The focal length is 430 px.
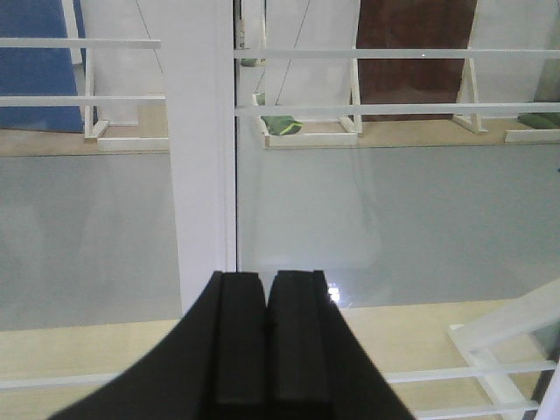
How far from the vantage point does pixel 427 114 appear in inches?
21.12

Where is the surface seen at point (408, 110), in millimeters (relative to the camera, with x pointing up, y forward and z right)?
(97, 532, 168)

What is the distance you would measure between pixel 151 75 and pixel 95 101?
71 mm

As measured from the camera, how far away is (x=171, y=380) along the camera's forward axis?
0.233ft

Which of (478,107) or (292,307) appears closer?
(292,307)

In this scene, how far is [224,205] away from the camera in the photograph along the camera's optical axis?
1.756 ft

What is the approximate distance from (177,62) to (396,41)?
0.248m

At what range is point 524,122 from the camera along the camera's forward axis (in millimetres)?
559

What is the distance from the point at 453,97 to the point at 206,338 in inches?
20.71

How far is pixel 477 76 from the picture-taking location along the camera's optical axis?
524 mm

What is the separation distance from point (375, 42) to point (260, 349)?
0.472 m

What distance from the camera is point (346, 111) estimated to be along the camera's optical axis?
523 millimetres

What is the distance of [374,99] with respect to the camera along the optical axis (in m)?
0.521

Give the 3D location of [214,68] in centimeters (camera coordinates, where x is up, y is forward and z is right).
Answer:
(13.0, 46.4, -6.0)

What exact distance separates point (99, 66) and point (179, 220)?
198mm

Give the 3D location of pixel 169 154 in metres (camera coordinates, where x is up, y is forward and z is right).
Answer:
(0.042, 0.515, -0.121)

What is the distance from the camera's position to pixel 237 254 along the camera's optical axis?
57.6cm

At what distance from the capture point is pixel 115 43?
462mm

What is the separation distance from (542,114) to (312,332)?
59.5 cm

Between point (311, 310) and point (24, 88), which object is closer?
point (311, 310)

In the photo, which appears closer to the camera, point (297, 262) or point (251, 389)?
point (251, 389)
